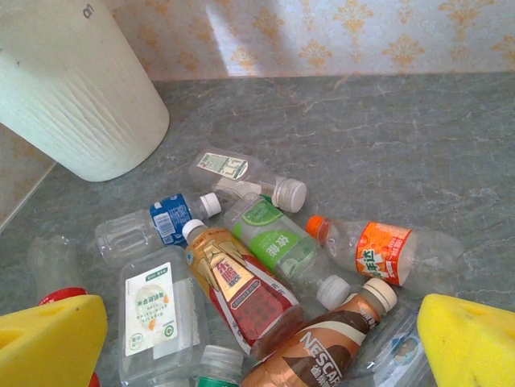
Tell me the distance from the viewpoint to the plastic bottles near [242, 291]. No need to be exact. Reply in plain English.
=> Estimated at 304 mm.
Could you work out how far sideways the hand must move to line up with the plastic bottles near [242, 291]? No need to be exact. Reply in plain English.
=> Should be 18 mm to the left.
